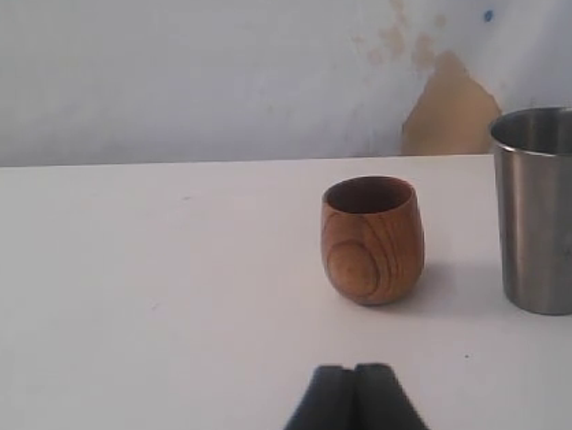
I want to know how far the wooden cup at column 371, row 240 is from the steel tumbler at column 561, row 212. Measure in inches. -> Estimated: 4.6 inches.
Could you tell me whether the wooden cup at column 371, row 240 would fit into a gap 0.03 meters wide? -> No.
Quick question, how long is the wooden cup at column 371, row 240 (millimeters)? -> It measures roughly 97 millimeters.
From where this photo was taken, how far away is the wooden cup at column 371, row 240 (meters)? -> It's roughly 0.429 meters from the lens.
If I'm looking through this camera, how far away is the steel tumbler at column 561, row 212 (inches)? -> Estimated at 15.6 inches.
